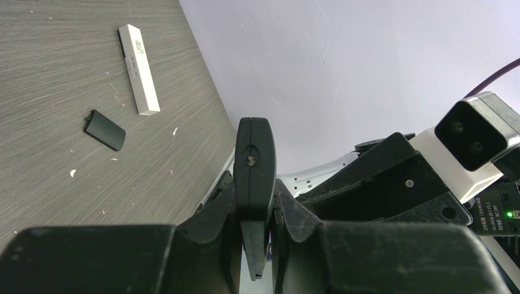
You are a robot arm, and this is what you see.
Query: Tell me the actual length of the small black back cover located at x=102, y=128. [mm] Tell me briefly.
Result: 56 mm end to end.
